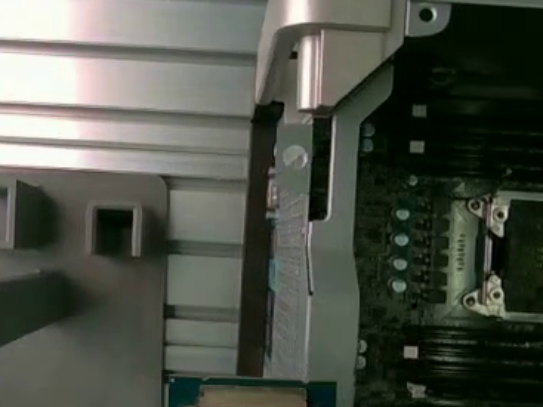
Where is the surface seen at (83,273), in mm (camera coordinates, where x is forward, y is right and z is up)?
(345, -114, -42)

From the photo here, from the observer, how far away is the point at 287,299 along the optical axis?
0.25m

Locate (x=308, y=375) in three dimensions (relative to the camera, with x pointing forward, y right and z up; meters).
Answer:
(0.190, 0.012, -0.056)

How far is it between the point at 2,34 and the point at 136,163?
118 millimetres

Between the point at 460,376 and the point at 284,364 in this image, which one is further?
the point at 460,376

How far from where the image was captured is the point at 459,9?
21.1 cm

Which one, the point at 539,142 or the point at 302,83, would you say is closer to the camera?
the point at 302,83

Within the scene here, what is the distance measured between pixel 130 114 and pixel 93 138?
1.07 inches

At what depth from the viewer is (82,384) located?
0.34 m

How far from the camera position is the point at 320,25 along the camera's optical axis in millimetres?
200

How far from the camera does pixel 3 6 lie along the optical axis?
1.173ft

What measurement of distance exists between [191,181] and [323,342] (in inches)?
7.56

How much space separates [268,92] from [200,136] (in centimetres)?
8.9

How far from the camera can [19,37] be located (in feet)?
1.17

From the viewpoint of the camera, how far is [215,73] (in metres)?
0.36

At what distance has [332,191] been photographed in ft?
0.69

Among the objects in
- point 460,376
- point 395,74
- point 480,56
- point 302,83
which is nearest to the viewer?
point 302,83

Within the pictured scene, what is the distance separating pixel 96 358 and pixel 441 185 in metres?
0.23

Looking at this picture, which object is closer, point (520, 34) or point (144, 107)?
point (520, 34)

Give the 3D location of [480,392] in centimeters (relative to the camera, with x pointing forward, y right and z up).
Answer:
(34.6, 12.0, -11.0)

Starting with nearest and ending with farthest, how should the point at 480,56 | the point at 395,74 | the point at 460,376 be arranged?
the point at 480,56, the point at 395,74, the point at 460,376

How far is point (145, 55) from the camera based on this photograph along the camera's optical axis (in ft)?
1.19

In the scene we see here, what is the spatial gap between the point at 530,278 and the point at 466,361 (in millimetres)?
61
